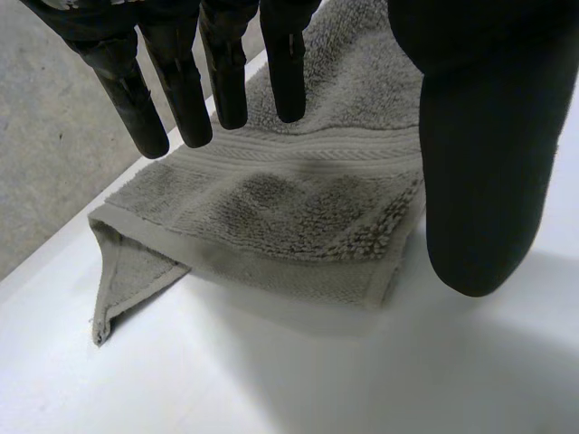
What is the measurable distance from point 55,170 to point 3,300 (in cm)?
20.6

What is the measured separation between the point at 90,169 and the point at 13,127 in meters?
0.112

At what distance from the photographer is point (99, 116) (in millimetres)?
567

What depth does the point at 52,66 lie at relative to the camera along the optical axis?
20.54 inches

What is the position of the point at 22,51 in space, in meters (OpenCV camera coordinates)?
(-0.381, -0.239, 0.500)

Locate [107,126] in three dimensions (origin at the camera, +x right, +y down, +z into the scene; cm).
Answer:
(-29.8, -15.3, 57.5)

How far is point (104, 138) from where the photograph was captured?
1.888ft

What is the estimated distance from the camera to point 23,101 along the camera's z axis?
509 millimetres

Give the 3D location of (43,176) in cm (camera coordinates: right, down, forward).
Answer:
(-37.7, -6.6, 53.8)

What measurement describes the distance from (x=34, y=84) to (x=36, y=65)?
2.7 cm

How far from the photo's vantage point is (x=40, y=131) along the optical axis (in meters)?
0.527

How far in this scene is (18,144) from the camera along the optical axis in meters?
0.515

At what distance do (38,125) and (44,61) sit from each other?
0.092m

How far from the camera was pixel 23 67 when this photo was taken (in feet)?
1.651

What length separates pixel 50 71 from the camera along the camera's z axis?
0.521 meters

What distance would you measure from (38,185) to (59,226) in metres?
0.069

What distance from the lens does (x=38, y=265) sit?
0.484 meters
